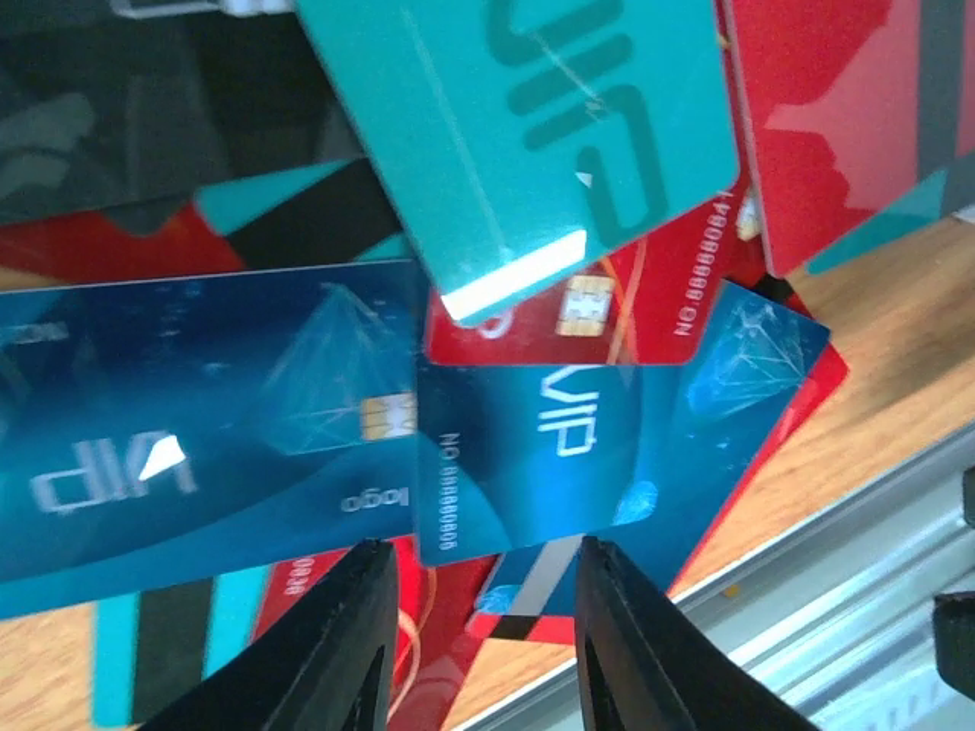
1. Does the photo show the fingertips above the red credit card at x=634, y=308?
No.
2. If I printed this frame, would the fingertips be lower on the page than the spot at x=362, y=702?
No.
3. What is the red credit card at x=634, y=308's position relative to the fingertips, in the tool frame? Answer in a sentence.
From the current fingertip position, the red credit card at x=634, y=308 is reached by moving 2.6 centimetres right, 3.4 centimetres up and 2.9 centimetres forward.
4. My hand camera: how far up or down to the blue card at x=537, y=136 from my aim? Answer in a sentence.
The TCP, moving up or down in the tool frame to center on the blue card at x=537, y=136, needs to go 6.4 centimetres up.
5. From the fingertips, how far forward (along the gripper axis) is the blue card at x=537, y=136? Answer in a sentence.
The remaining forward travel before the fingers are even with the blue card at x=537, y=136 is 2.0 centimetres.
